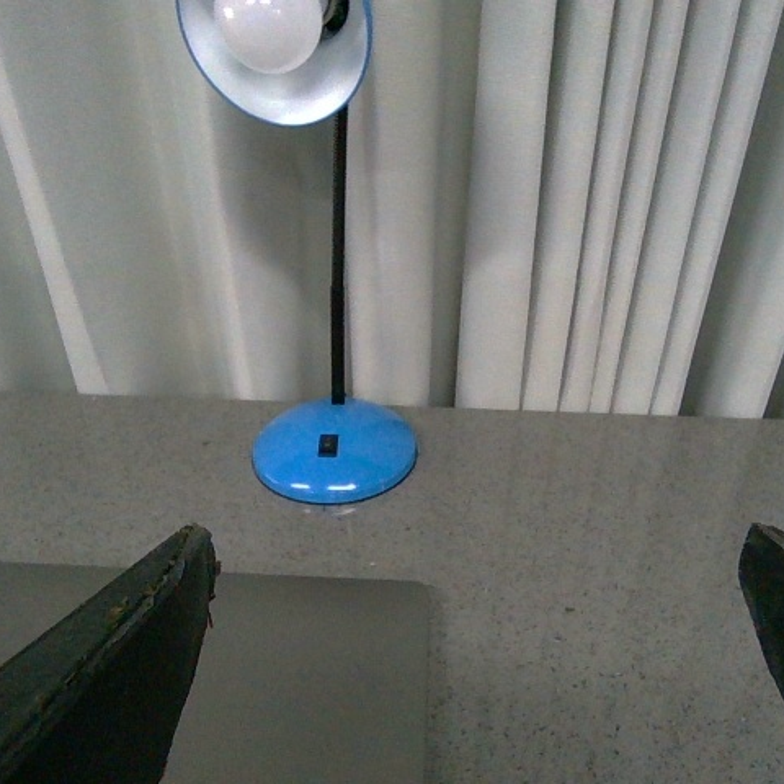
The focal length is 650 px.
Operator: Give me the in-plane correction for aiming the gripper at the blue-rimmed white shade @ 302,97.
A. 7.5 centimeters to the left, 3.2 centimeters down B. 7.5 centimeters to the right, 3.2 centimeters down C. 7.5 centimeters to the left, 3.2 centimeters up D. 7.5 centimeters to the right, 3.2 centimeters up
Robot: C
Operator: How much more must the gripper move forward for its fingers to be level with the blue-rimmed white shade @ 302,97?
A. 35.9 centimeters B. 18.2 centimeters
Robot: A
